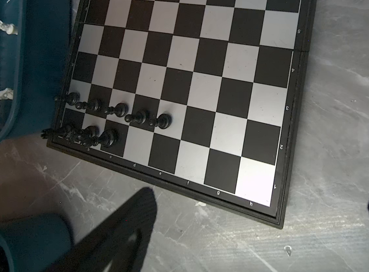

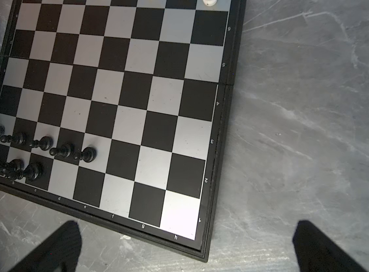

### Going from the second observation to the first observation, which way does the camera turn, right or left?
Left.

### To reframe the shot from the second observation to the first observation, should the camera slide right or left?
Left.

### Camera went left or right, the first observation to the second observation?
Right.

